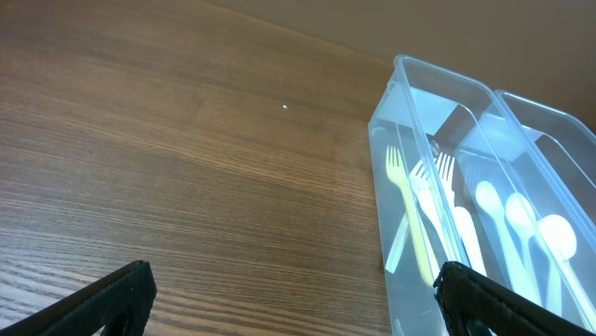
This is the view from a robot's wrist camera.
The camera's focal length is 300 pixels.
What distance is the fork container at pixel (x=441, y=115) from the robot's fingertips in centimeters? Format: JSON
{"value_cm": 37.6}

